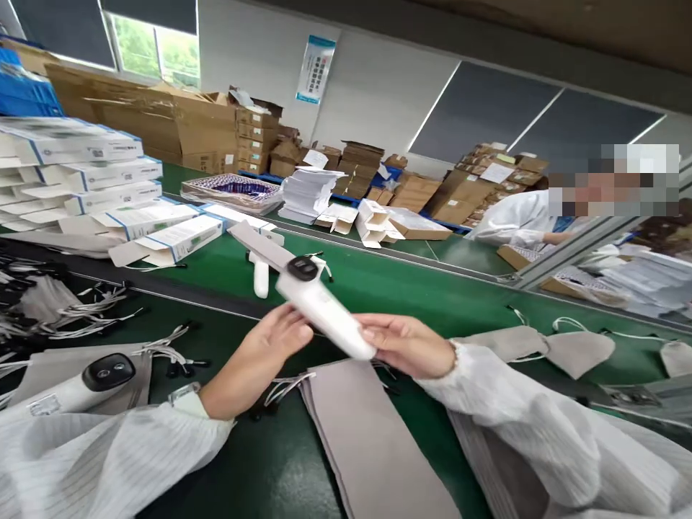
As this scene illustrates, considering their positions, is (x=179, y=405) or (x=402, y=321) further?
(x=402, y=321)

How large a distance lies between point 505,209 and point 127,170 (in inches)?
47.44

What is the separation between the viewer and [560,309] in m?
0.67

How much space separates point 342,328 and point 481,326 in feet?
1.30

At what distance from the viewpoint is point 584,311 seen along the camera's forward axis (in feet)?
2.23

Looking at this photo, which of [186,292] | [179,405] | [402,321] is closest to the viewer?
[179,405]

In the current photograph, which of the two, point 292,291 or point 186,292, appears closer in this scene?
point 292,291

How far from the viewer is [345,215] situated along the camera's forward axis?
2.242 ft

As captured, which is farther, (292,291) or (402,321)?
(402,321)

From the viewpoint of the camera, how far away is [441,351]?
209mm

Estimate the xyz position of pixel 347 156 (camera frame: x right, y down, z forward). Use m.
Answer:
(-0.010, -1.730, 2.908)

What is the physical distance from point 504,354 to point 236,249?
0.54 m

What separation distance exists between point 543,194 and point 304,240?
96.8 centimetres

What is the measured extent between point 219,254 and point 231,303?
18.5 centimetres

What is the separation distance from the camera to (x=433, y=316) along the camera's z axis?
1.524ft

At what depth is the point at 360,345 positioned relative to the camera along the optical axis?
22.4 cm

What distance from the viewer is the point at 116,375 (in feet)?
0.54

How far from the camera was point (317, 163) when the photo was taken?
8.774 feet

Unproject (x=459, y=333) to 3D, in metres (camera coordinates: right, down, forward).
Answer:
(0.207, 0.184, 0.454)

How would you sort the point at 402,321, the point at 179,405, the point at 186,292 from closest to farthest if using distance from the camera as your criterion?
the point at 179,405
the point at 402,321
the point at 186,292

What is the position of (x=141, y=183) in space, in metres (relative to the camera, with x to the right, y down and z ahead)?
(-0.424, -0.208, 0.410)

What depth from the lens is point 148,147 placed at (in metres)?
0.78

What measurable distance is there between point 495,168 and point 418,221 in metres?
2.67
